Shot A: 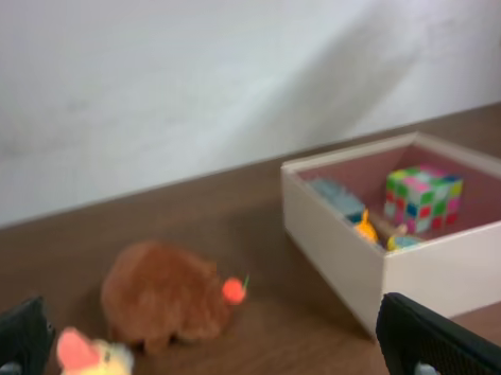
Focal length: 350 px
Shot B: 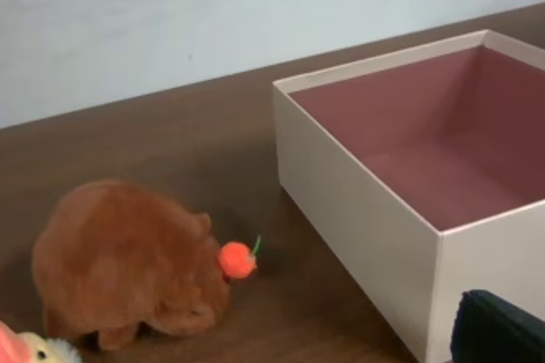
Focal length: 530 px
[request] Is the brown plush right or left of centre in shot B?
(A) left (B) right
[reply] A
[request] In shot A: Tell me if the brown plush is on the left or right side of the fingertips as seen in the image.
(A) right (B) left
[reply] B
